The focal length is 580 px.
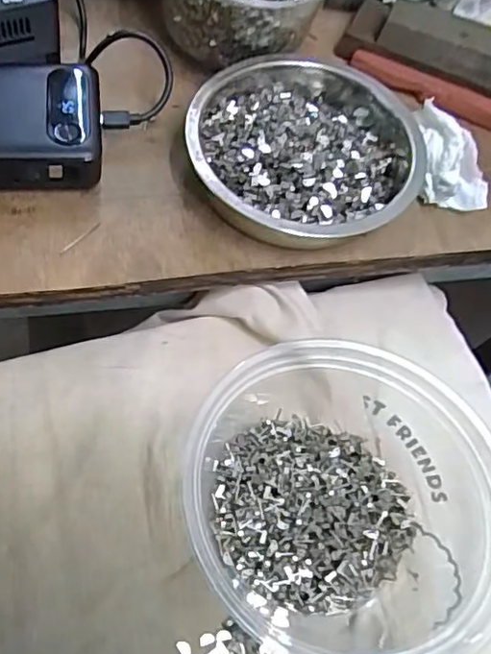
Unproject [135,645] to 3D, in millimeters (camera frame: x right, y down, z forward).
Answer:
(-48, 138, 233)

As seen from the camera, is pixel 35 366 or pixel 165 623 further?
pixel 35 366

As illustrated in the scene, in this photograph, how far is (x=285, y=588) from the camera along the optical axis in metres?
0.266

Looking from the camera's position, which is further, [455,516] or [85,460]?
[455,516]

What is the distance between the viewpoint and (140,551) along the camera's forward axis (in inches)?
9.97

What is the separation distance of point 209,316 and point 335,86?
0.153 meters

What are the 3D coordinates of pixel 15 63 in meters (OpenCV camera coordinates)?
(-0.131, -0.148, 0.319)

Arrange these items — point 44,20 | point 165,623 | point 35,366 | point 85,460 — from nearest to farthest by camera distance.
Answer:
point 165,623 < point 85,460 < point 35,366 < point 44,20

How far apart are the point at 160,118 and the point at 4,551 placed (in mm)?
255

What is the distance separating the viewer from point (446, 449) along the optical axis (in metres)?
0.333

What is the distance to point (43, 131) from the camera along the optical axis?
29.3cm

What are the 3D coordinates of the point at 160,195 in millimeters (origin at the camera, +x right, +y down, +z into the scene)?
(-50, -71, 323)

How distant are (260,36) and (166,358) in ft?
0.616

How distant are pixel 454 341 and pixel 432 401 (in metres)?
0.108

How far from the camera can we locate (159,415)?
0.287m

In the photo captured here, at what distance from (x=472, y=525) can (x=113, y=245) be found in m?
0.231

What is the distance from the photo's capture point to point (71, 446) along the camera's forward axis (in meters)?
0.268

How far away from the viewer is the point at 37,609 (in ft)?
0.748

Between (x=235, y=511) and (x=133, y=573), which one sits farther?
(x=235, y=511)

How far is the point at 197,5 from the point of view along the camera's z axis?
33.3 cm

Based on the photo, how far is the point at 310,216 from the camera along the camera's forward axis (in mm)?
310

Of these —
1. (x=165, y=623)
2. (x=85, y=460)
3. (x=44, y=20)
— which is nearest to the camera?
(x=165, y=623)

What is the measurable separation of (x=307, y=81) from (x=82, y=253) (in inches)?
6.83
